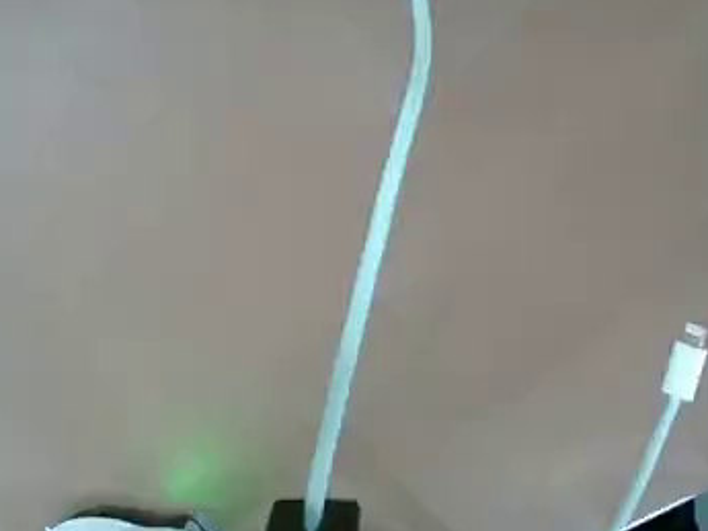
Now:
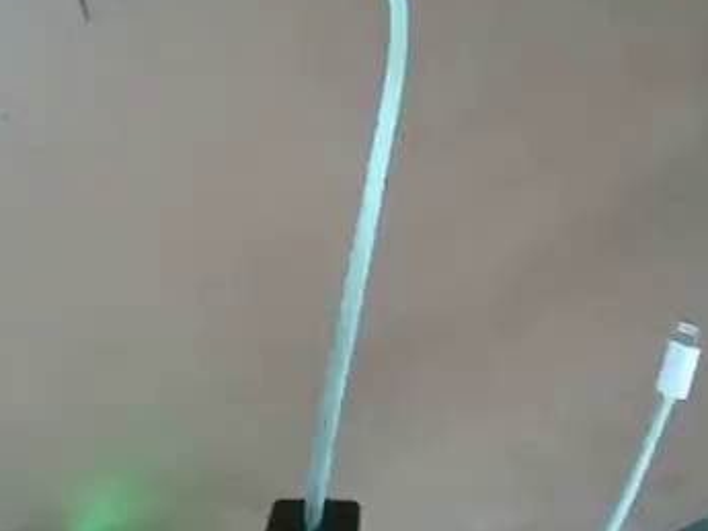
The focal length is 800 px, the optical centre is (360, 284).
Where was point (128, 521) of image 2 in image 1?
[213, 476]
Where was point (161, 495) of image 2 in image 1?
[242, 447]
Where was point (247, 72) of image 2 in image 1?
[293, 10]
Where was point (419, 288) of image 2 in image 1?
[477, 215]
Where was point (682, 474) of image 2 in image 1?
out of view
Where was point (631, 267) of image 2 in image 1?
[692, 177]
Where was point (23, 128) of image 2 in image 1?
[93, 85]
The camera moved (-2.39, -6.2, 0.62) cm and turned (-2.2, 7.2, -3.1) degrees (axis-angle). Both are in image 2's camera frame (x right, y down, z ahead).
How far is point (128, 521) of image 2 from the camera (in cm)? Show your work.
Same point in image 1: (213, 476)
Lens distortion: small
Without the rotation = (213, 476) rotated by (2.2, -7.2, 3.1) degrees = (98, 438)
Disparity in y = 438 - 521 = -83 px
Pixels from centre = 438 - 284 = 154 px
Depth = (focal length · move down - pixels from centre · move ahead) / disparity = (800 · (-6.2) - 154 · 0.62) / (-83) = (-4960 - 95.48) / (-83) = -5055.48 / (-83) = 60.9 cm
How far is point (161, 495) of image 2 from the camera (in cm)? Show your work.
Same point in image 1: (242, 447)
Lens distortion: small
Without the rotation = (242, 447) rotated by (2.2, -7.2, 3.1) degrees = (130, 410)
Disparity in y = 410 - 495 = -85 px
Pixels from centre = 410 - 284 = 126 px
Depth = (focal length · move down - pixels from centre · move ahead) / disparity = (800 · (-6.2) - 126 · 0.62) / (-85) = (-4960 - 78.12) / (-85) = -5038.12 / (-85) = 59.3 cm
